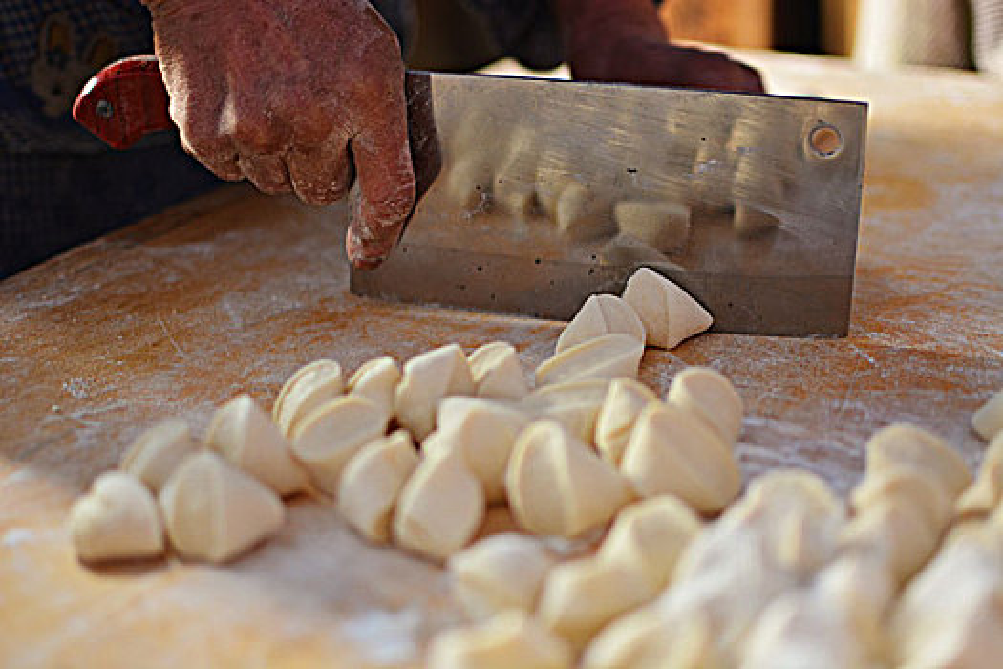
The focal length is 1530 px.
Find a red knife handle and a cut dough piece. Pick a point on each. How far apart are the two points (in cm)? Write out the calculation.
Red knife handle: pixel (125, 102), depth ≈ 62.9 cm
Cut dough piece: pixel (560, 482), depth ≈ 48.9 cm
Offset across the image ≈ 22.5 cm
Depth offset = 62.9 - 48.9 = 14.0 cm
Straight-line distance = √(offset across the image² + depth offset²) = √(22.5² + 14.0²) = 26.5 cm
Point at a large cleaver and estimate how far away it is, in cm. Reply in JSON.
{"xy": [602, 195], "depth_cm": 63.3}
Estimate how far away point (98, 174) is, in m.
0.81
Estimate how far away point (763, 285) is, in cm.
63.0
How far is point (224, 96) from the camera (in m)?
0.61
